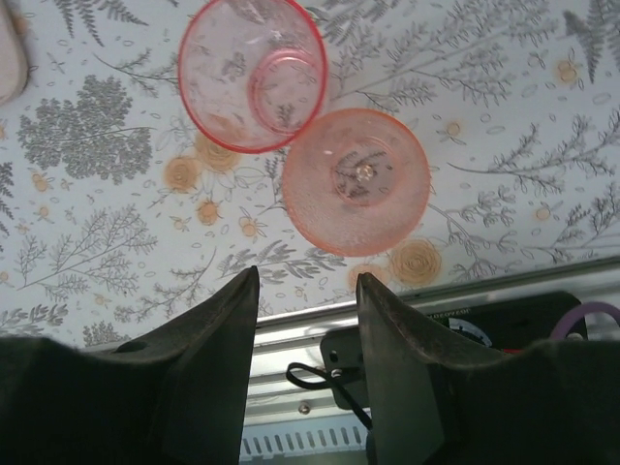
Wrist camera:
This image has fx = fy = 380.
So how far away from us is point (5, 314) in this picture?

386 mm

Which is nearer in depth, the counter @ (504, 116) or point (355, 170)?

point (355, 170)

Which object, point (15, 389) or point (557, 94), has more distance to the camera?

point (557, 94)

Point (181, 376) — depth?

62 mm

